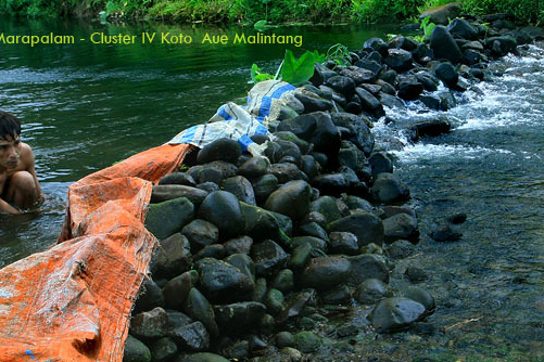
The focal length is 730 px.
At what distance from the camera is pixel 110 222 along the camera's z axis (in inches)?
156

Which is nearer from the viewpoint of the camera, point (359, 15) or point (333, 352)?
point (333, 352)

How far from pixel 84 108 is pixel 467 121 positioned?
16.7 ft

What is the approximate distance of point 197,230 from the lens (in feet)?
13.9

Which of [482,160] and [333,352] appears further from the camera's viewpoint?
[482,160]

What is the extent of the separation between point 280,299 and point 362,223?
106 cm

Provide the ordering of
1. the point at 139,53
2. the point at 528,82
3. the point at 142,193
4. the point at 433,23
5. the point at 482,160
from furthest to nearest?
the point at 139,53 > the point at 433,23 > the point at 528,82 > the point at 482,160 > the point at 142,193

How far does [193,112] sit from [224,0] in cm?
1122

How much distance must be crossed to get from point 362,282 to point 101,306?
5.47 ft

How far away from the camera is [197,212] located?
174 inches

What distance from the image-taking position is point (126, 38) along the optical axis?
18178 millimetres

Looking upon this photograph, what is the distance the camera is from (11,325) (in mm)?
3167

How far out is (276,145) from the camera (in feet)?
18.6

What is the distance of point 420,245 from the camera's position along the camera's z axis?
16.4 ft

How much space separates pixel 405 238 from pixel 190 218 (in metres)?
1.58

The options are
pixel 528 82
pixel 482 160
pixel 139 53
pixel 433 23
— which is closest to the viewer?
pixel 482 160

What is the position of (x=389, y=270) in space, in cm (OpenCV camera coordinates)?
(74, 57, 461)

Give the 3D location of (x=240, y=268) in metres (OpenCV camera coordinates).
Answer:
(-0.17, 0.48, 4.10)

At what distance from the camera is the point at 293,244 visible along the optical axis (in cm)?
466

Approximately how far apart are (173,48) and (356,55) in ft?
21.9

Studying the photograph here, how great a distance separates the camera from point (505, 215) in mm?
5290

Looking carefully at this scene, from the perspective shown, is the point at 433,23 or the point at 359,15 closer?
the point at 433,23

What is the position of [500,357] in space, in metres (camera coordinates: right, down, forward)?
(1.11, 0.86, 3.52)
